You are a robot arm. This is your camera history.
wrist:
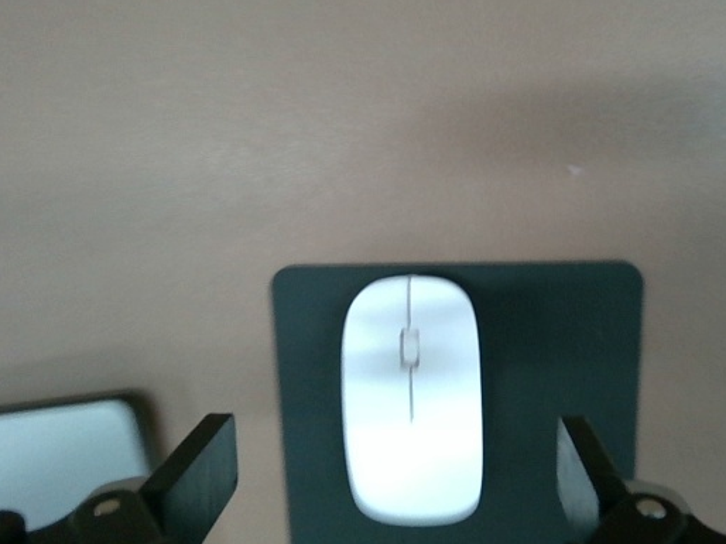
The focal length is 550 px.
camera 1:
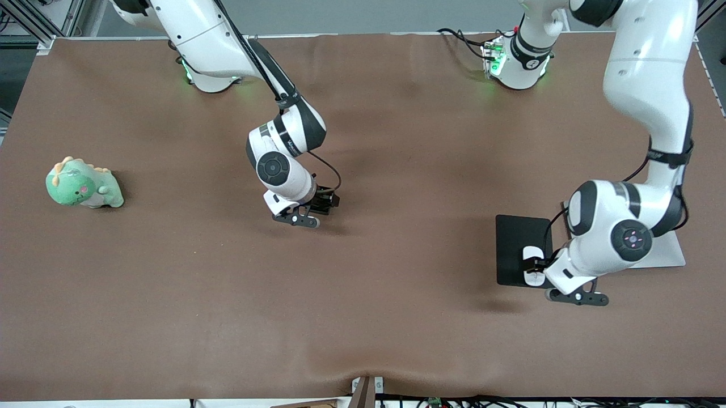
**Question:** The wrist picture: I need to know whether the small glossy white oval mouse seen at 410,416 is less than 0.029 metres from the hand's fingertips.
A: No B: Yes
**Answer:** A

